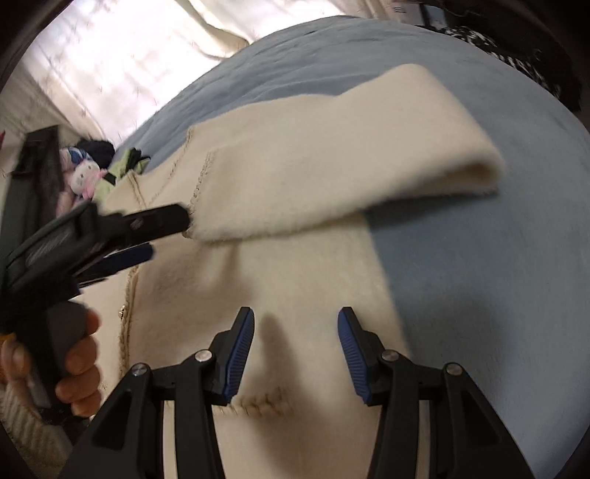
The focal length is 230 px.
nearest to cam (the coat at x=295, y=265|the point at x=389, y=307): the point at x=389, y=307
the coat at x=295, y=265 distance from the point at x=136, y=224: 9.8 cm
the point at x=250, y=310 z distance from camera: 11.1 cm
